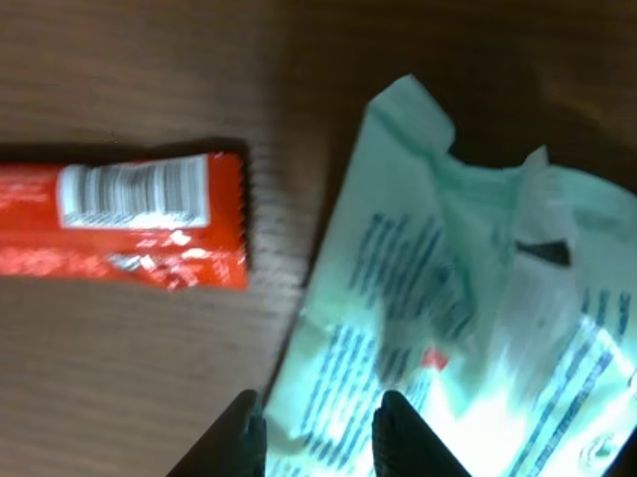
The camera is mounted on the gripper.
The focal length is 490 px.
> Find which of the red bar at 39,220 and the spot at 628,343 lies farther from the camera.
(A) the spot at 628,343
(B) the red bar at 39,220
B
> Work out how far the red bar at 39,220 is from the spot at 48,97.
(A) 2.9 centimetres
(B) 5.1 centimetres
A
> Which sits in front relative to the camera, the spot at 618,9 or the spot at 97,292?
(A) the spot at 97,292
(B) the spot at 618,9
B
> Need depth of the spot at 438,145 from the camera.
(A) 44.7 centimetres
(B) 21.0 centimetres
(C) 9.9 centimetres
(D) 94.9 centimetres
C
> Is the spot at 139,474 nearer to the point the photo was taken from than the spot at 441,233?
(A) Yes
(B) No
B
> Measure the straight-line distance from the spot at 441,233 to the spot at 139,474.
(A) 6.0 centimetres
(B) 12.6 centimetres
B
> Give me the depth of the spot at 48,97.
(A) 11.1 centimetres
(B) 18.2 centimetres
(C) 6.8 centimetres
A
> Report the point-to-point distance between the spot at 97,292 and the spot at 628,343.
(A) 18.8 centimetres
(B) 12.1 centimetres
B
